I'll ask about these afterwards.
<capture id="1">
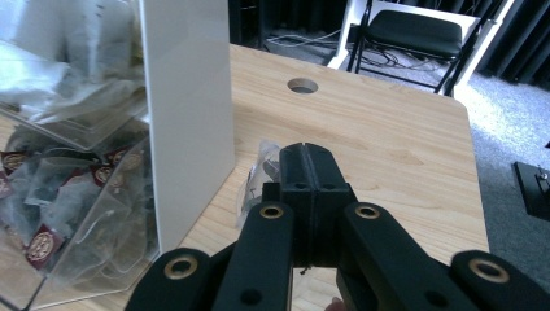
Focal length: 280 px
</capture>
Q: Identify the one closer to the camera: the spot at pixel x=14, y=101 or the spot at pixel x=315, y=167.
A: The spot at pixel x=315, y=167
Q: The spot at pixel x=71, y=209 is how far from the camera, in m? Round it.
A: 0.16 m
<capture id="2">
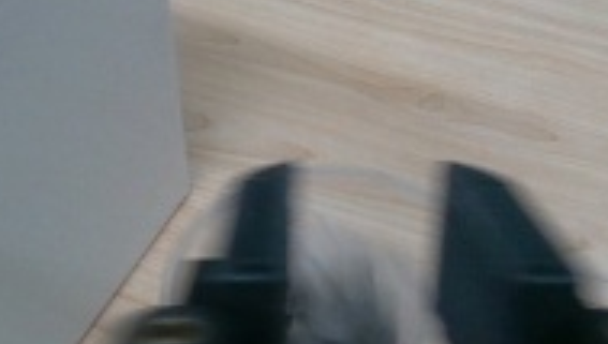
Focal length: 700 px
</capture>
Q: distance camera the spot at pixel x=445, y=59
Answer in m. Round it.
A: 0.36 m
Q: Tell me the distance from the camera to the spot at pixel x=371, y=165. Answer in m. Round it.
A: 0.30 m
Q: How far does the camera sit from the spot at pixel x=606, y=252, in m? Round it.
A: 0.27 m
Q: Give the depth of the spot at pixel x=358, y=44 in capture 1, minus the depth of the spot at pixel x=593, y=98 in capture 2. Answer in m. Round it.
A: 0.90 m
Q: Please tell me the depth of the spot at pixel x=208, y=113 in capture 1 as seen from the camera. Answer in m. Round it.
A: 0.22 m
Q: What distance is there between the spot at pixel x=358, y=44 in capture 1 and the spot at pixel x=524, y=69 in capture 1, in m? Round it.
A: 1.34 m
